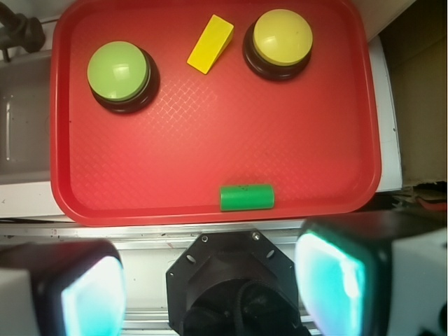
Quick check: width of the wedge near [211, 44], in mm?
roughly 33 mm
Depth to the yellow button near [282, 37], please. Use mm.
roughly 256 mm
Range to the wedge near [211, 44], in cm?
roughly 27.9 cm
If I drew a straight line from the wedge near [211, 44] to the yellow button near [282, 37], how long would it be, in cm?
roughly 8.5 cm
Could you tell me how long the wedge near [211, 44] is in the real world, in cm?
roughly 6.7 cm
